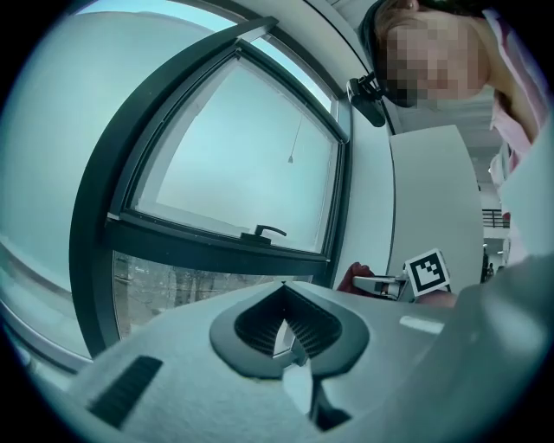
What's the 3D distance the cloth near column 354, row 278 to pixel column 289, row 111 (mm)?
767 millimeters.

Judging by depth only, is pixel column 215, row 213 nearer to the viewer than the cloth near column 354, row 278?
No.

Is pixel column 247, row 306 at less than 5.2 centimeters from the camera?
No.

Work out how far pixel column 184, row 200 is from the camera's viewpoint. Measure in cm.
33.5 centimeters.

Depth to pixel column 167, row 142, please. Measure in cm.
28.4 centimeters.

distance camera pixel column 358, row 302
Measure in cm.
6.7 centimeters.

